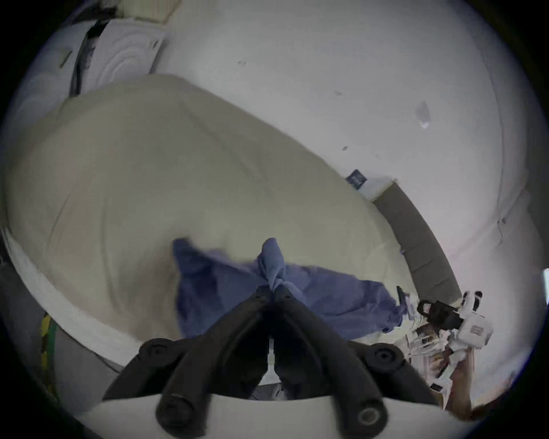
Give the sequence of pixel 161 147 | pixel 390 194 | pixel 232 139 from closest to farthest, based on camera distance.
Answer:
pixel 161 147 → pixel 232 139 → pixel 390 194

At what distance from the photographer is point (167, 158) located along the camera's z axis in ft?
0.908

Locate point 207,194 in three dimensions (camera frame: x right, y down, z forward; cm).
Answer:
(-12.9, -4.9, 29.1)

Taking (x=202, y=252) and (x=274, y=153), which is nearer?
(x=202, y=252)

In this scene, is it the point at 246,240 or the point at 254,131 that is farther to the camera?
the point at 254,131

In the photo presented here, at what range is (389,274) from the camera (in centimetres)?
61.6

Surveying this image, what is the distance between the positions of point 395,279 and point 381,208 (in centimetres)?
79.7

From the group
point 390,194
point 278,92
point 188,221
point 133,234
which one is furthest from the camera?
point 390,194

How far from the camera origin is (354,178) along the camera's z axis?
4.301 ft

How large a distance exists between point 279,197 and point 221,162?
176 millimetres

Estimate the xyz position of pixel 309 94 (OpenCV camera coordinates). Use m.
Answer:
(0.230, -0.835, 0.853)

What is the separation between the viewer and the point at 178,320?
0.149 metres

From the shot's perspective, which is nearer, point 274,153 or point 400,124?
point 274,153

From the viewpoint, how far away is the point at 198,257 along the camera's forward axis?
0.676 ft

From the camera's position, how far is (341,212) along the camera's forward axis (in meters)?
0.655

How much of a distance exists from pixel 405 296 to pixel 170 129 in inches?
46.87

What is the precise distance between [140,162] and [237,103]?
0.957 meters

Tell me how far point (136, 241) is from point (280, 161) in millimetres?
538

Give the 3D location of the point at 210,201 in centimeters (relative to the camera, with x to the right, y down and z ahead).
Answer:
(-12.0, -3.5, 28.7)

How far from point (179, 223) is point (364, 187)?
60.96 inches

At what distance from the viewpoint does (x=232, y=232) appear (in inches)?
11.00

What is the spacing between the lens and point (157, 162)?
25.5 centimetres

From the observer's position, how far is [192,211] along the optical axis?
253 mm
